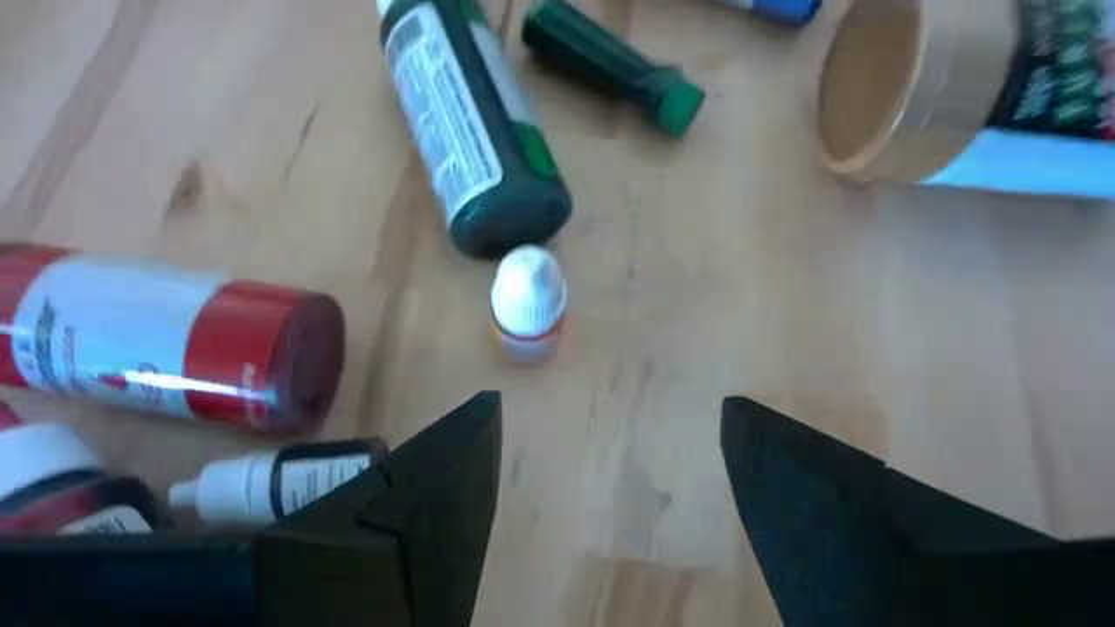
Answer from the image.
**gripper aperture needed for the white cap? Reply in plain English.**
To grasp the white cap, the gripper must open about 1.7 centimeters.

**What's the depth of the dark green-capped bottle located at 471,129 in this frame? Reply in plain English.**
The dark green-capped bottle located at 471,129 has a depth from the camera of 14.3 centimeters.

**Distance from the red-capped bottle located at 175,340 to the dark green-capped bottle located at 471,129? Reply in plain English.**
The straight-line distance between the dark green-capped bottle located at 471,129 and the red-capped bottle located at 175,340 is 8.3 centimeters.

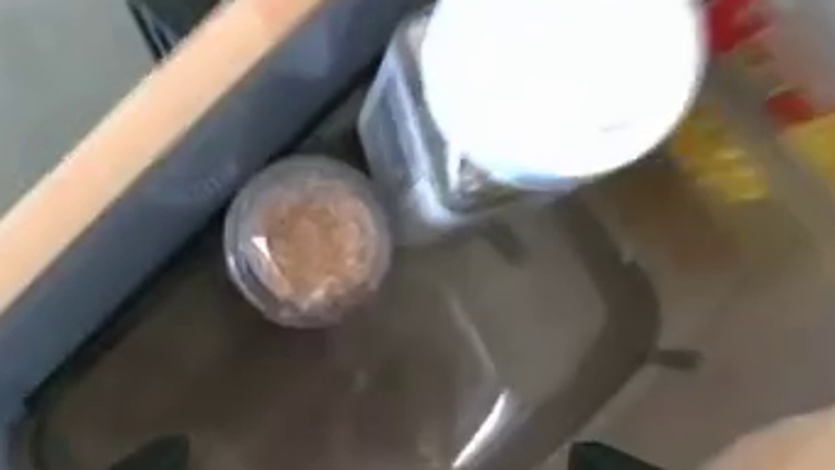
**gripper aperture needed for the smaller brown-topped jar? Reply in plain English.**
To grasp the smaller brown-topped jar, the gripper must open about 3.7 centimeters.

**What's the depth of the smaller brown-topped jar in this frame? Reply in plain English.**
The smaller brown-topped jar has a depth from the camera of 17.7 centimeters.

